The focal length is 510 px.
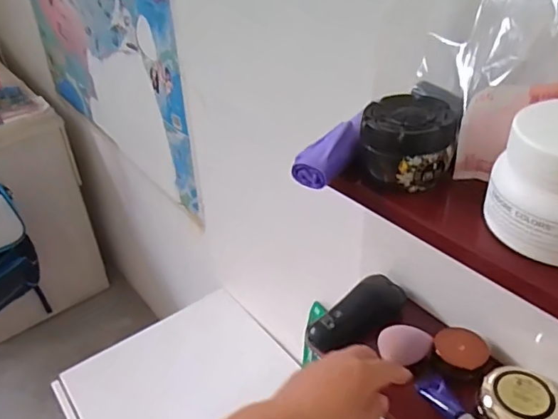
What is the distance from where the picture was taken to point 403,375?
1.511 feet

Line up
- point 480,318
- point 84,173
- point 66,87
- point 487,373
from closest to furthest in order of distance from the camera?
point 487,373
point 480,318
point 66,87
point 84,173

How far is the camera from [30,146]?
1.61 metres

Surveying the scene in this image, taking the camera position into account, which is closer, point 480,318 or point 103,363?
point 480,318

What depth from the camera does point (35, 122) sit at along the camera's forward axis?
158.6 cm

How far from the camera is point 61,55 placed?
1536mm

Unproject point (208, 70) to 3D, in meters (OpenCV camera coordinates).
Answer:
(-0.137, -0.269, 0.977)

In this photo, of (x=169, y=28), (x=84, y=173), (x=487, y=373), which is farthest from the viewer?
(x=84, y=173)

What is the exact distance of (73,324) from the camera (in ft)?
6.34

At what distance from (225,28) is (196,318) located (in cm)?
63.2

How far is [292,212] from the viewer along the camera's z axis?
1.12m

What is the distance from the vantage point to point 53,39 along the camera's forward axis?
1.56 m

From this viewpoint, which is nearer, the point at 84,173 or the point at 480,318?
the point at 480,318

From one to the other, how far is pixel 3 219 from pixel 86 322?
2.075 ft

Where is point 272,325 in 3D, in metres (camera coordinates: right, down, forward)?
(-0.016, 0.264, 1.163)

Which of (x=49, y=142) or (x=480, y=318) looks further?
(x=49, y=142)

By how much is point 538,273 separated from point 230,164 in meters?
0.81

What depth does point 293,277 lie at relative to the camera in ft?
3.79

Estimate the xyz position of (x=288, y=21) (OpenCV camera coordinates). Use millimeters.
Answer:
(18, -366, 999)

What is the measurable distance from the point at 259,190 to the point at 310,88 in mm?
242

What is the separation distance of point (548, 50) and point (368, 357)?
0.879 ft

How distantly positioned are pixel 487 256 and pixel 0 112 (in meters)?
1.77

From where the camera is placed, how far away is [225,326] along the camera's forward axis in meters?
1.17
